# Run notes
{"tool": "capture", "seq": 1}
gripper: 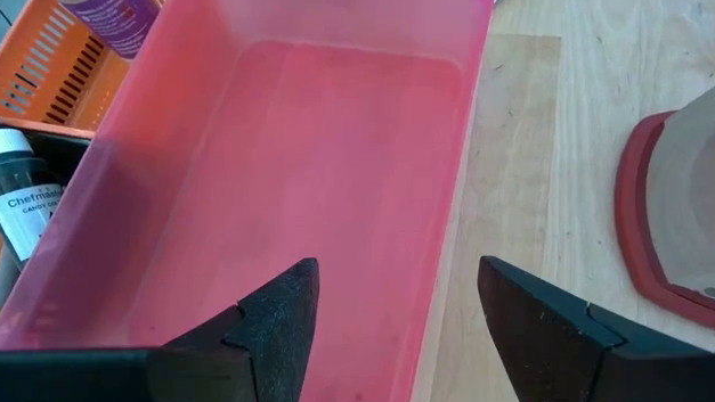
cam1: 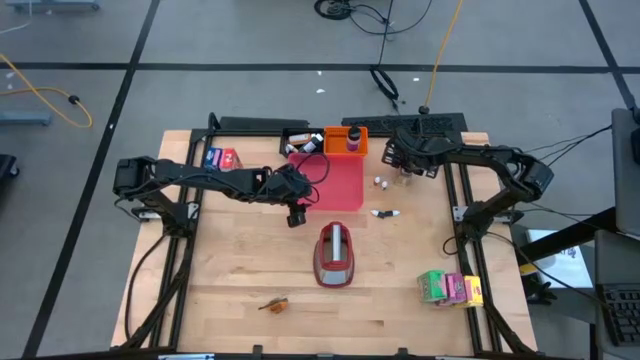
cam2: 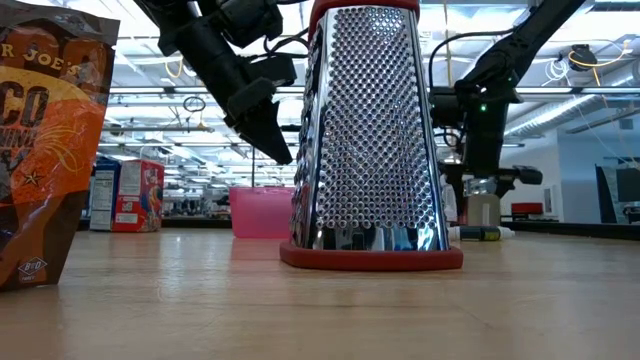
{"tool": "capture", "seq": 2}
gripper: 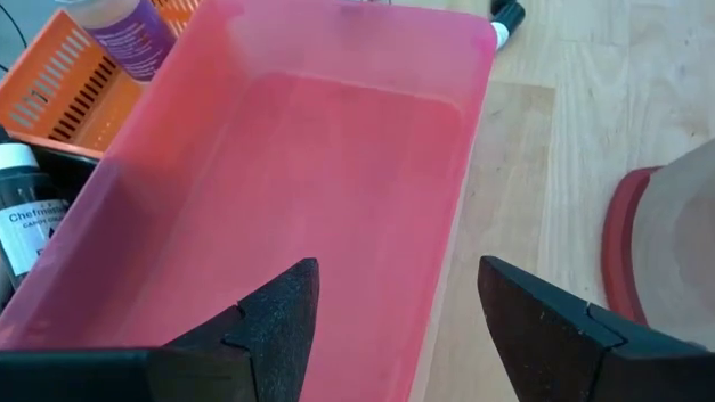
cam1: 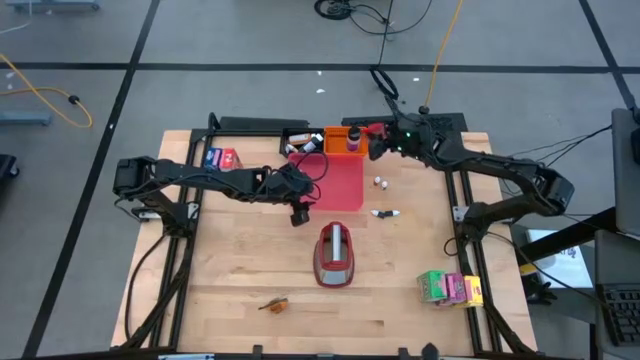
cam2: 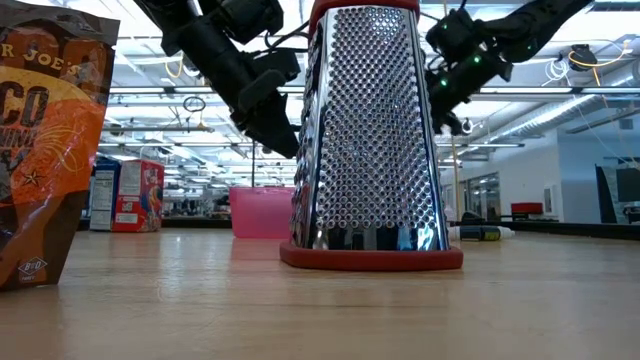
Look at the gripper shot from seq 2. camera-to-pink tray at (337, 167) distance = 25.3 centimeters.
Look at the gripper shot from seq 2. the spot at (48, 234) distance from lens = 20.9 centimeters.
